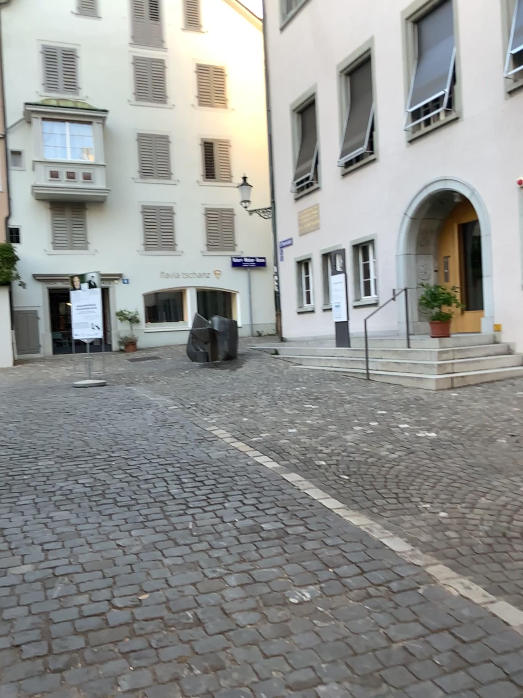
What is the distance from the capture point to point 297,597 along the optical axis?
282 cm

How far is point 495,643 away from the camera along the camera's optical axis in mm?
2453

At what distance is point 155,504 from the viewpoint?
409 centimetres

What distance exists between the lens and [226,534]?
356 cm

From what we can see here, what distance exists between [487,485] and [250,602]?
7.70 feet

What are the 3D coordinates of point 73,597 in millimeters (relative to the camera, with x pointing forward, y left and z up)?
(2820, 910, -1244)

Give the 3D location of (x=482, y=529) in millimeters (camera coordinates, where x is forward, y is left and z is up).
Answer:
(3631, -1391, -1175)

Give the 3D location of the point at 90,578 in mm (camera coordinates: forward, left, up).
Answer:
(3010, 886, -1229)

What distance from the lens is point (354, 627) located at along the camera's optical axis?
257 centimetres

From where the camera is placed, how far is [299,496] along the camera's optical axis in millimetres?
4316

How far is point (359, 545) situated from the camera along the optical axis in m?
3.43

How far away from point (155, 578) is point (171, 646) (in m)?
0.61

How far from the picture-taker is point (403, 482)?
14.7 ft

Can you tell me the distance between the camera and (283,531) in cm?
362
